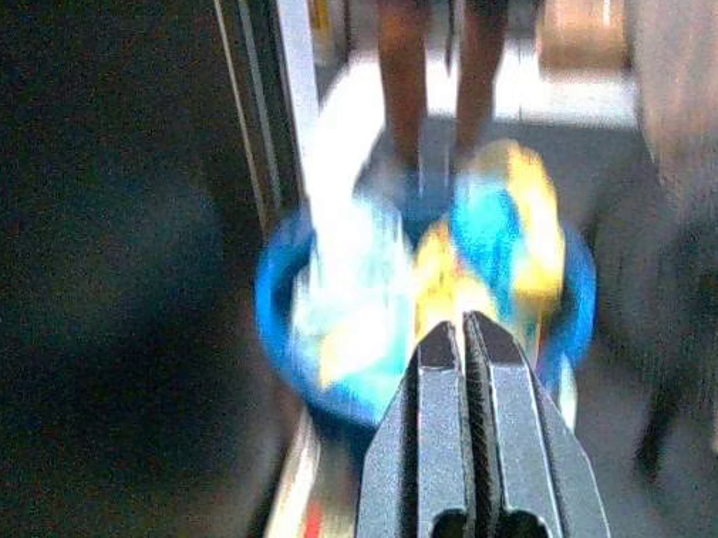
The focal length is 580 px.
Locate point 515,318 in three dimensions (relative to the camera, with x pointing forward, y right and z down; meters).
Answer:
(0.610, 0.166, 0.053)

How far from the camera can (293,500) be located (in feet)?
2.36

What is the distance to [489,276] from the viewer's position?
62.0 cm

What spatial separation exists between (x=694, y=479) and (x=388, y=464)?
1.02 m

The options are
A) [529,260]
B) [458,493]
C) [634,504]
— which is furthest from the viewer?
[634,504]

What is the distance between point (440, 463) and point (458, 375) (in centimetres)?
1.7

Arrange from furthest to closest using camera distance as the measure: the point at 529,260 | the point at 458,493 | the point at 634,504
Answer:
the point at 634,504
the point at 529,260
the point at 458,493

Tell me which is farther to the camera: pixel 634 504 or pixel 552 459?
pixel 634 504

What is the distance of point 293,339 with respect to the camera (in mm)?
542

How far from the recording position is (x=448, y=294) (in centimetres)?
62.7

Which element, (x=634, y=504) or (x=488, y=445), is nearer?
(x=488, y=445)

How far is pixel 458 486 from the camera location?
73mm

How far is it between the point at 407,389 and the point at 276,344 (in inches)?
18.02

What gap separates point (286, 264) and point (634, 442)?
69.7cm

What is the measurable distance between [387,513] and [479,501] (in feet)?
0.04

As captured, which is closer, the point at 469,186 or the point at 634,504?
the point at 469,186

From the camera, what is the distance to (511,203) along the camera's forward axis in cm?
61.8

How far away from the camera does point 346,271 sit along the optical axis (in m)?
0.57

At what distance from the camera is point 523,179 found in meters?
0.61

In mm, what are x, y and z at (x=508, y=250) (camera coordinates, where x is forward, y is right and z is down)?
(605, 157, -19)

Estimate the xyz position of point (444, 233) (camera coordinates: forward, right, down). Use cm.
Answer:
(66.8, 9.9, -4.1)

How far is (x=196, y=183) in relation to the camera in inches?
20.78

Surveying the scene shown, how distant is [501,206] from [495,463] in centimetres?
57.2
